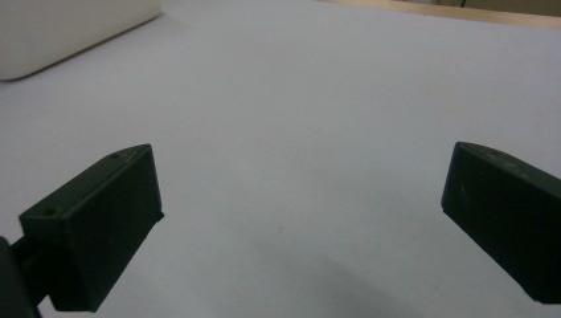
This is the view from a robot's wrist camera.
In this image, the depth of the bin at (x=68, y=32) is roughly 0.335 m.
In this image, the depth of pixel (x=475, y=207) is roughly 0.078 m.
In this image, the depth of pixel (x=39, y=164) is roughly 0.216 m.
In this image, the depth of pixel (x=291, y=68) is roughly 0.285 m.
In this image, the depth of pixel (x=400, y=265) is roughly 0.137 m.
